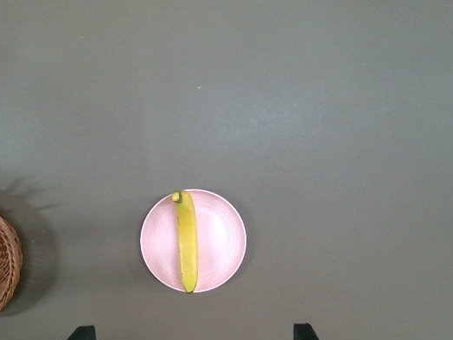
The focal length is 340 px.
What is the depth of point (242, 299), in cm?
66.9
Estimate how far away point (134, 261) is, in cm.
64.8
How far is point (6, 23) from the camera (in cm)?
57.9
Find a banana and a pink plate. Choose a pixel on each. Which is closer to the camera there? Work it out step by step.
Banana: at (181, 198), depth ≈ 56.4 cm
Pink plate: at (221, 233), depth ≈ 64.1 cm
Comparison: 56.4 < 64.1
Answer: banana
